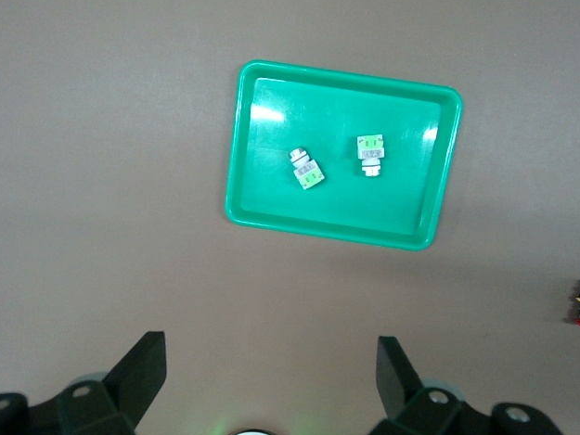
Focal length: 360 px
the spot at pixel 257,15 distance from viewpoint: 54.1 cm
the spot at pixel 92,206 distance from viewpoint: 61.0 cm
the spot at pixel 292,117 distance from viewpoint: 56.6 cm
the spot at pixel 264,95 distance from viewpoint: 56.1 cm
